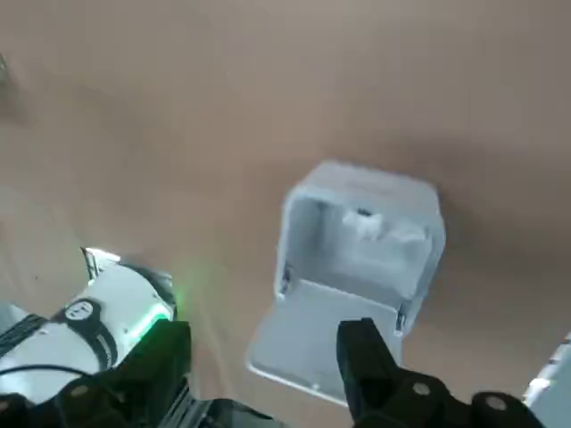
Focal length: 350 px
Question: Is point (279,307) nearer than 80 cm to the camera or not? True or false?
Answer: true

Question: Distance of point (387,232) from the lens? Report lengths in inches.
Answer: I'd estimate 16.7 in.

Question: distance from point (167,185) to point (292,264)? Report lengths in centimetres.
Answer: It comes to 25.3 cm.

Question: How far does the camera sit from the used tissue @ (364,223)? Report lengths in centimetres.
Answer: 42.6 cm or so.

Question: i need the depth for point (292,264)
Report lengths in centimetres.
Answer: Approximately 38.6 cm.

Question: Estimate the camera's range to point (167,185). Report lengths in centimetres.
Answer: Depth: 52.2 cm.

